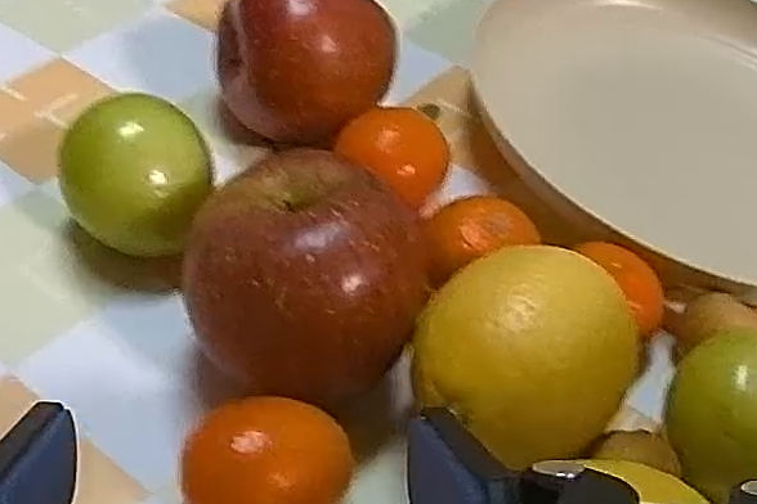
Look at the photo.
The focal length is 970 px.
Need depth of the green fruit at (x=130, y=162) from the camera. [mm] 272 millimeters.
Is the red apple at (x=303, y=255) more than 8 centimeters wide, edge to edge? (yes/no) No.
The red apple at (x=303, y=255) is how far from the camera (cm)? 22.4 centimeters.
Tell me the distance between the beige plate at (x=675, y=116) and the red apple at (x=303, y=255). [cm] 21.5 centimeters.
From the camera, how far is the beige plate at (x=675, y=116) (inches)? 14.1 inches.
